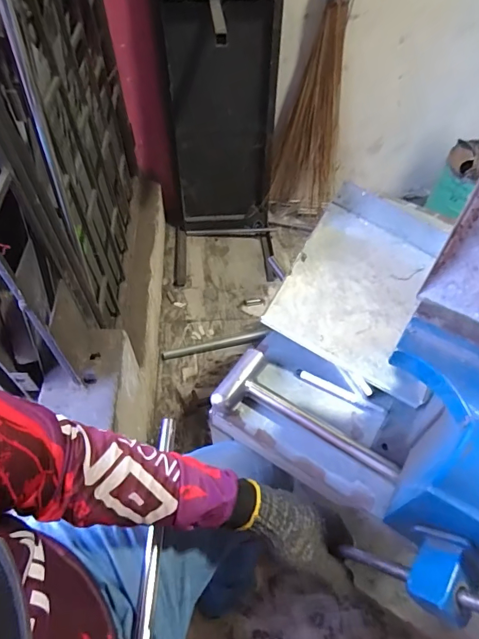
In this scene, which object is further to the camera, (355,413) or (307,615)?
(307,615)

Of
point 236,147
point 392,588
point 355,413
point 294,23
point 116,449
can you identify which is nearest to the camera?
point 116,449

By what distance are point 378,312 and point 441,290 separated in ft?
0.92

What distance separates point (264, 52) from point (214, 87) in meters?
0.17

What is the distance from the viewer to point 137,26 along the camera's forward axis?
3.515ft

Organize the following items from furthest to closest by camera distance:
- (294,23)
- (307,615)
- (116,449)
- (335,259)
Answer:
(294,23) → (307,615) → (335,259) → (116,449)

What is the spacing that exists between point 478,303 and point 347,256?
1.140 feet

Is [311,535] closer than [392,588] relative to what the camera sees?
Yes

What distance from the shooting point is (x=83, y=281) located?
782 mm

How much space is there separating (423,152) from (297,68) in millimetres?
541

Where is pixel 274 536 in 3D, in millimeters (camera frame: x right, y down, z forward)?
(37, 228, 427)

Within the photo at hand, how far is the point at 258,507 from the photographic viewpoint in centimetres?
43.4

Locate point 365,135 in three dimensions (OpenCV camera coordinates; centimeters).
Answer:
(42.4, -61.6, 141.2)

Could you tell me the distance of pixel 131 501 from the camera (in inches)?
15.79

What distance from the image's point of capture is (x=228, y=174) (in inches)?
53.76

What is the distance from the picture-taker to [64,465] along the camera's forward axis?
0.37 m

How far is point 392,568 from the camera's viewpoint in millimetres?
404

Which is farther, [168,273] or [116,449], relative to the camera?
[168,273]

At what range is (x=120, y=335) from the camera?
821 mm

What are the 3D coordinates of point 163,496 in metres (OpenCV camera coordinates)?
(-0.077, 0.179, 0.409)

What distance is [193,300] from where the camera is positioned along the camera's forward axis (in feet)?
4.32

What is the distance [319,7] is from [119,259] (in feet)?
2.72

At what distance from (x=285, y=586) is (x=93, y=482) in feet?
2.22
